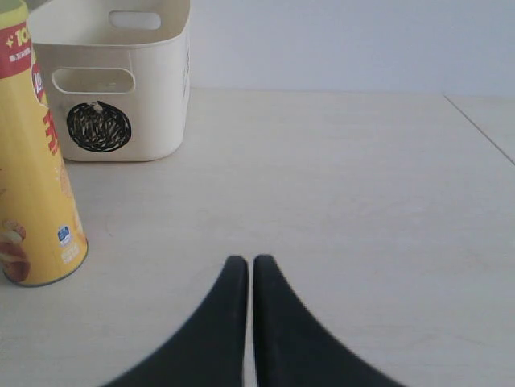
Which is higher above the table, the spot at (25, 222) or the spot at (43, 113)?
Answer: The spot at (43, 113).
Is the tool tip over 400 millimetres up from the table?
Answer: No.
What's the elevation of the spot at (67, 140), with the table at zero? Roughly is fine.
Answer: 33 millimetres.
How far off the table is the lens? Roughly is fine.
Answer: 269 millimetres.
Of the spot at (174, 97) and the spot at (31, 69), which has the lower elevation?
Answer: The spot at (174, 97).
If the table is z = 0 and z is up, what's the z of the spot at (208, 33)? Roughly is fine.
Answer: 90 millimetres.
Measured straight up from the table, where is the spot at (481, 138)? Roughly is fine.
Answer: 0 millimetres.
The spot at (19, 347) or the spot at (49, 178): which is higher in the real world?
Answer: The spot at (49, 178).
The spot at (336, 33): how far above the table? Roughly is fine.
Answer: 97 millimetres.
